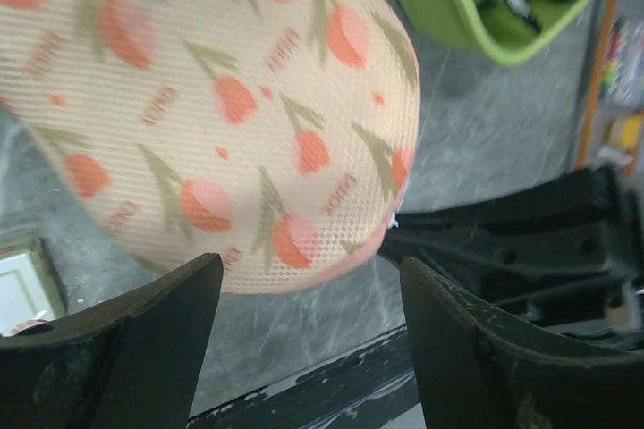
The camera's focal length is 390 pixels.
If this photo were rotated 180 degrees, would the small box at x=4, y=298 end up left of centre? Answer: No.
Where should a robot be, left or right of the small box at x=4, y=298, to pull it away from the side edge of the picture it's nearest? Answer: Right.
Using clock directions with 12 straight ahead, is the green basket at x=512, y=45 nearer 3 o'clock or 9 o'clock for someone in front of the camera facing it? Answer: 9 o'clock.
